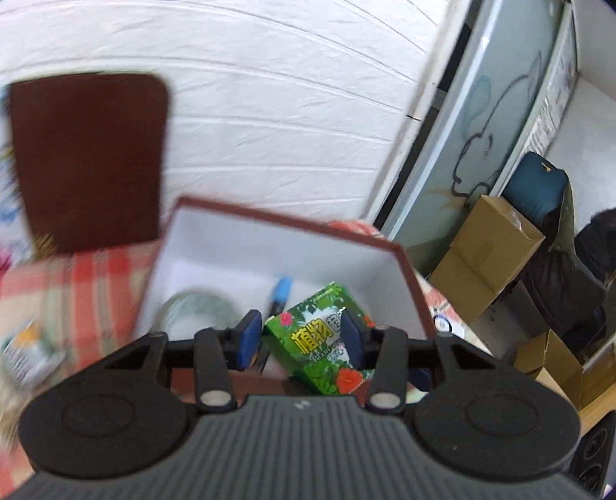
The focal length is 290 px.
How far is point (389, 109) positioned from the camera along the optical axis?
0.521 metres

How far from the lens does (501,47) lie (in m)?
0.535

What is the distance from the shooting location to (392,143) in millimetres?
598

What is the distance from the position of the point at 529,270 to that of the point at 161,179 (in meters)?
1.722

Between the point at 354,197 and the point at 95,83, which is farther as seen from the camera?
the point at 354,197

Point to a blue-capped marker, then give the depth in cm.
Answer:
[280, 294], 35.8 cm

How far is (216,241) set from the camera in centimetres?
33.6

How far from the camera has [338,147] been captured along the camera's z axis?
1.706ft

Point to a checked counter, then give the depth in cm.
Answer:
(77, 281), 27.9 cm

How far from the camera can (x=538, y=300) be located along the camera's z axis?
3.880 feet

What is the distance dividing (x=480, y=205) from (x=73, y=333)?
130.1 cm

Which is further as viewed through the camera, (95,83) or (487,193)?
(487,193)

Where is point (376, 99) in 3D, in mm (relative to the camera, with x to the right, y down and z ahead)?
(146, -289, 485)

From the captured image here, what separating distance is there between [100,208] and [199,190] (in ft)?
0.511

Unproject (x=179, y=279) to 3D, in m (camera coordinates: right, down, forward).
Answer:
(-0.150, 0.037, 0.333)

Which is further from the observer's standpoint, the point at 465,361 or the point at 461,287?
the point at 461,287

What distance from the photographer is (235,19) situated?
0.265m

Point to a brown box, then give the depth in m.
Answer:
(270, 246), 0.348 m

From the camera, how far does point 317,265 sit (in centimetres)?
37.6

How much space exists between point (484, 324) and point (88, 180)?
1.716 meters
